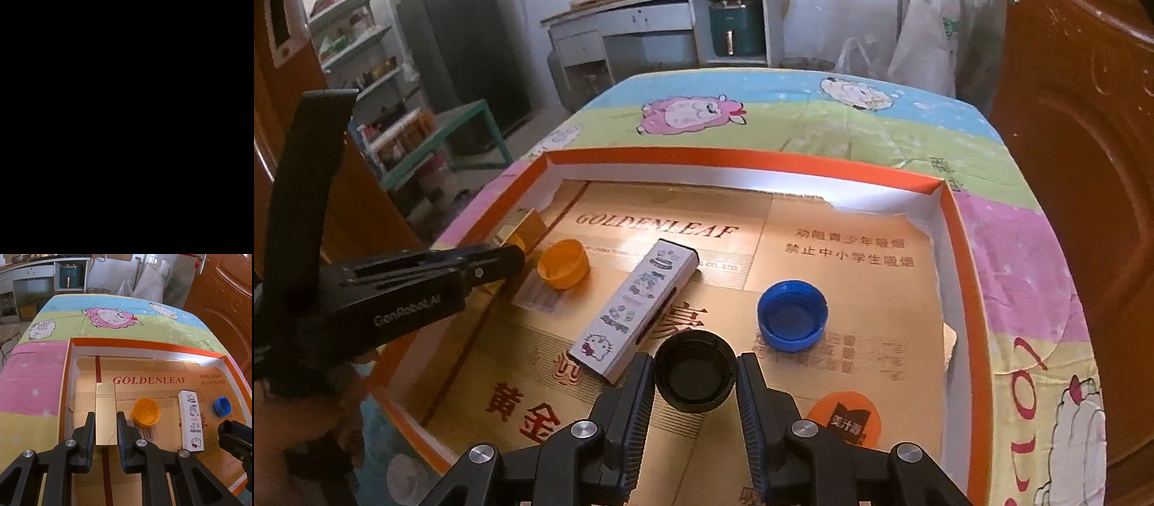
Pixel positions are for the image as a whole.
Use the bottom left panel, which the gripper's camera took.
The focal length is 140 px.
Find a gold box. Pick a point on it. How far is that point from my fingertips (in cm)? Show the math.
Where the fingertips would meet: at (106, 416), depth ≈ 13.1 cm
Gold box: at (106, 413), depth ≈ 11.6 cm
Forward = object depth - fingertip depth = 11.6 - 13.1 = -1.5 cm
Right of the fingertips ≈ 0.0 cm
Down from the fingertips ≈ -0.6 cm
Straight-line distance = √(forward² + right² + down²) = √((-1.5)² + 0.0² + (-0.6)²) = 1.6 cm
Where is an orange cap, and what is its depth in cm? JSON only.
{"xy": [146, 412], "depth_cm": 13.6}
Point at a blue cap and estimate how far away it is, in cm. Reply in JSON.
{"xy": [222, 406], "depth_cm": 15.0}
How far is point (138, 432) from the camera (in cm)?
9.3
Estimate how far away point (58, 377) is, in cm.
16.8
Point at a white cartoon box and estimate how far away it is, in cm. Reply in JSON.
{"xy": [191, 421], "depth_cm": 13.0}
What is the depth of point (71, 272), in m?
1.113
